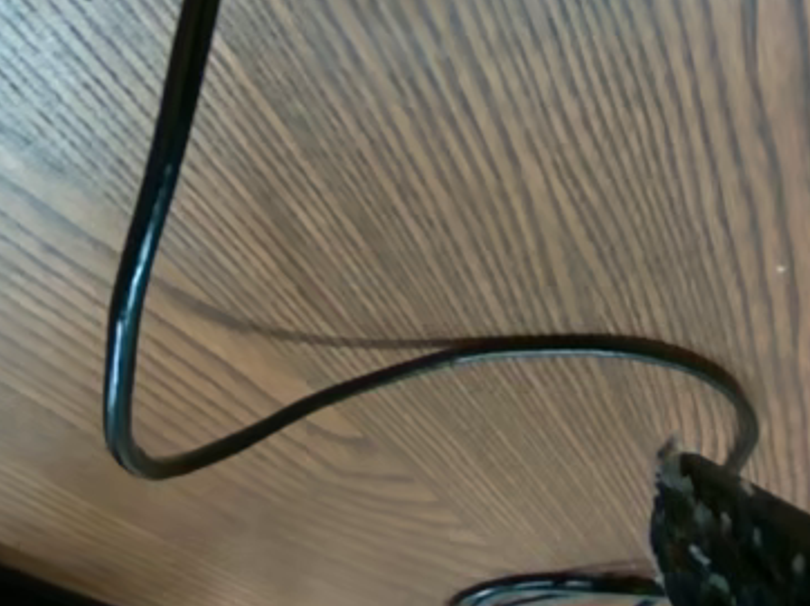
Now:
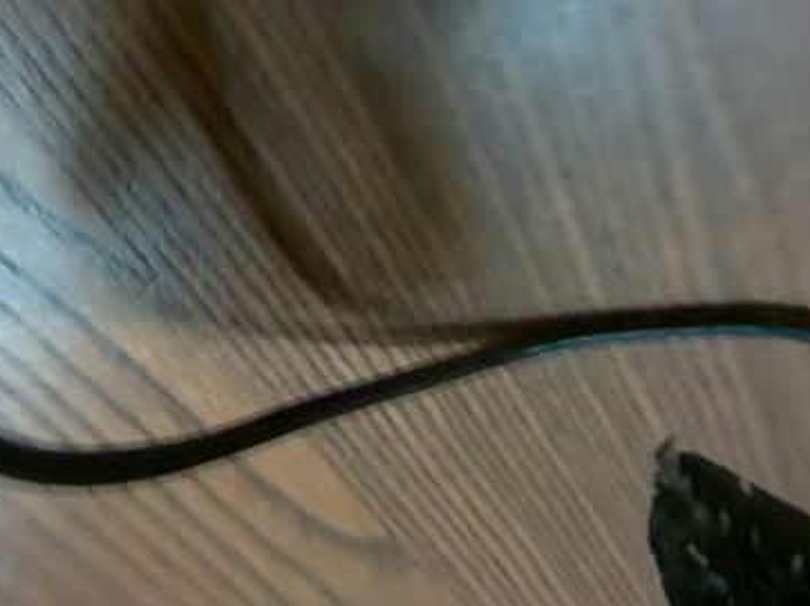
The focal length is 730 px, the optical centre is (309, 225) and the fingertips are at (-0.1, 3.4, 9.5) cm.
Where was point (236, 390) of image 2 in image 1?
[274, 368]
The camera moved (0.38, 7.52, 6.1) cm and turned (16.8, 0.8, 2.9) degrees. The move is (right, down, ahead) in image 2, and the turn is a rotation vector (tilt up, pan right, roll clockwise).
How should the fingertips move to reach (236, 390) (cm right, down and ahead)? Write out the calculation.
Same point in image 1: (274, 368)
Lens distortion: small
Without the rotation = (274, 368) rotated by (-16.8, -0.8, -2.9) degrees = (273, 614)
Shift in y = 614 - 390 = 224 px
Pixels from centre = 614 - 225 = 389 px
Depth = (focal length · move down - pixels from centre · move ahead) / shift = (730 · 7.52 - 389 · 6.1) / 224 = (5489.6 - 2372.9) / 224 = 3116.7 / 224 = 13.9 cm
Right of the camera = (x - centre x) · depth / focal length = (236 - 309) · 13.9 / 730 = -1.4 cm
Down from the camera = (y - centre y) · depth / focal length = (390 - 225) · 13.9 / 730 = 3.1 cm
Offset = (right, down, depth) - fingertips = (-1.4, 3.1, 13.9) - (-0.1, 3.4, 9.5) = (-1.3, -0.3, 4.4) cm
If I closed now, would that point be between the fingertips? no
